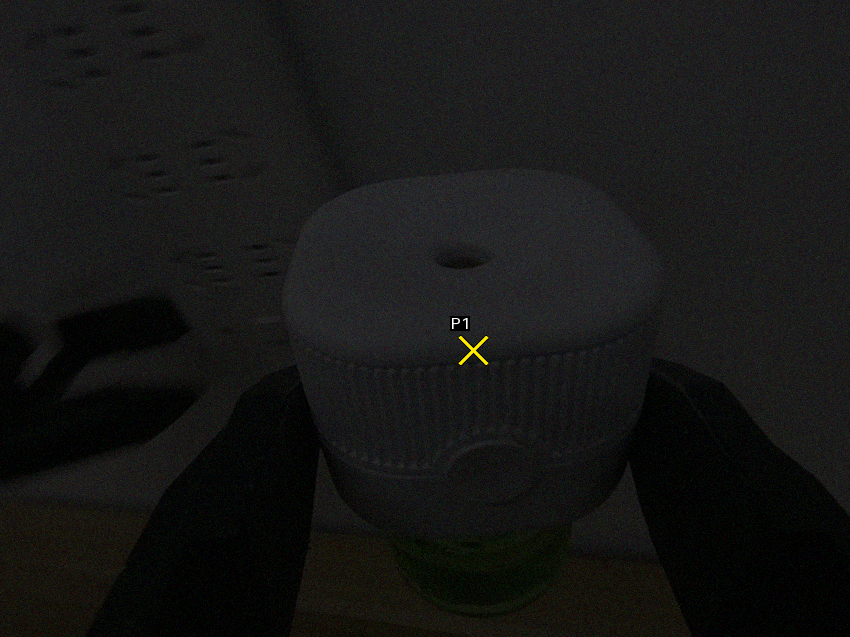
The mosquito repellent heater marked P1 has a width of 5.2 cm.
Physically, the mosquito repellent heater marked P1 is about 8.6 cm in length.
